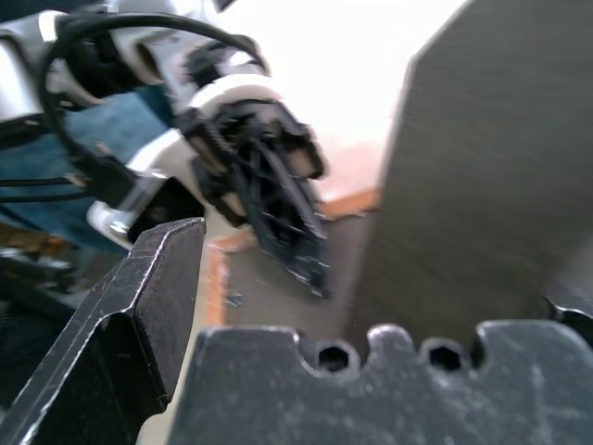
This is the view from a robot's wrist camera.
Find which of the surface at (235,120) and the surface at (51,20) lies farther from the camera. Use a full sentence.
Of the surface at (235,120) and the surface at (51,20), the one with the larger depth is the surface at (51,20).
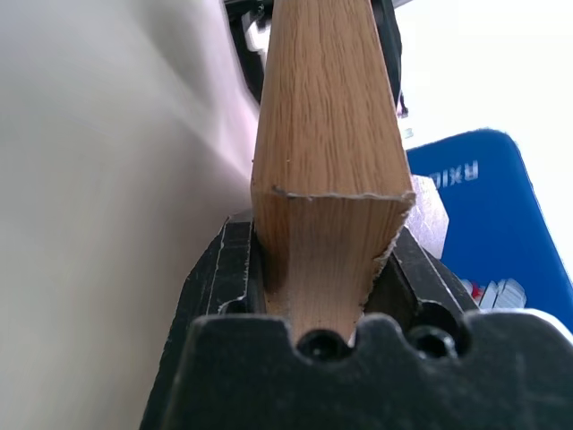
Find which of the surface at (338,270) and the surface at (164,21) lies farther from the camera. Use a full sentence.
Of the surface at (338,270) and the surface at (164,21), the one with the larger depth is the surface at (164,21).
